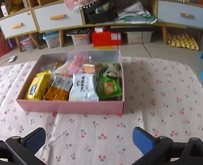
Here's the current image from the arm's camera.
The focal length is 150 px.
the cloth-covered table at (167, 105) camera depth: 32.6 cm
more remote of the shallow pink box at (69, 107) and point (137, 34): point (137, 34)
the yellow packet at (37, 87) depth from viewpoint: 32.8 cm
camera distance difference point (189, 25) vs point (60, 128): 63.2 cm
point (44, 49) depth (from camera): 124.5 cm
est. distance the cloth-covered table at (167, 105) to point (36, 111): 31.8 cm
